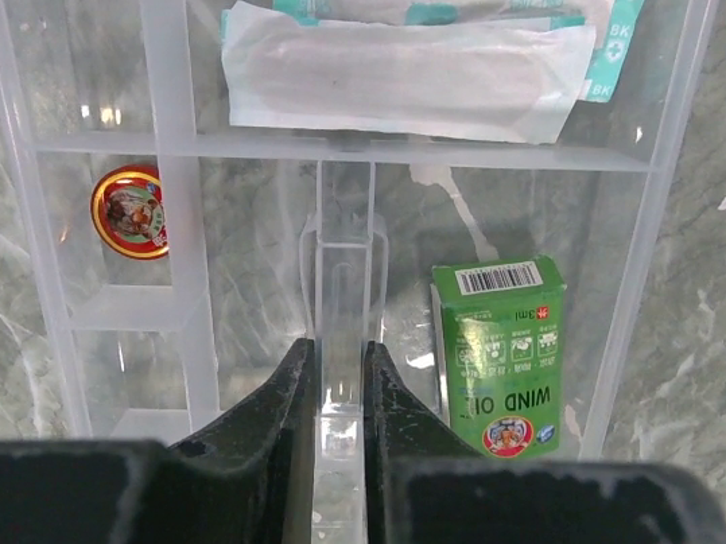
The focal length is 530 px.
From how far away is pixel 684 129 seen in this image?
14.7 cm

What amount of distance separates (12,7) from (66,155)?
0.119 feet

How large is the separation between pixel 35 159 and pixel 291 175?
70 mm

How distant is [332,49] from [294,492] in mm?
95

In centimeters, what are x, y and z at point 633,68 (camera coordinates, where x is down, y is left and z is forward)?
(-5.4, -7.2, 14.0)

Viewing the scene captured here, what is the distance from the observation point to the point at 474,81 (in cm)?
12.5

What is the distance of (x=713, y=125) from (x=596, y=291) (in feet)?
0.185

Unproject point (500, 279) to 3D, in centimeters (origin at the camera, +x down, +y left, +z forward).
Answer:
(0.2, -3.8, 14.5)

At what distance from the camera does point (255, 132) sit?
143 millimetres

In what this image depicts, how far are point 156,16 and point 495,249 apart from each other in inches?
4.30

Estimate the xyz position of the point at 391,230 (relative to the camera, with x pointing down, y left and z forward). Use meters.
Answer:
(-0.012, -0.008, 0.155)

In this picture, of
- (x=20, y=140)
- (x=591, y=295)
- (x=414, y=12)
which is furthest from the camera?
(x=591, y=295)

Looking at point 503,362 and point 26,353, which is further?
point 26,353

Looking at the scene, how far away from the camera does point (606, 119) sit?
0.477 feet

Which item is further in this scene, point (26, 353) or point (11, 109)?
point (26, 353)

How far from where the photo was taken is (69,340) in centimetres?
16.0

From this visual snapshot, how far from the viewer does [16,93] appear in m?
0.139

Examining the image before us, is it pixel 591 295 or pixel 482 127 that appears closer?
pixel 482 127

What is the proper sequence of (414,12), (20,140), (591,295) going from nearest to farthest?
(414,12)
(20,140)
(591,295)

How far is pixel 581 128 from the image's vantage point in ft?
0.479

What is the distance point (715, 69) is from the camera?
0.465 ft

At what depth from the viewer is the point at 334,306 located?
0.142 metres

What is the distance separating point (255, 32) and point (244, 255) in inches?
2.42
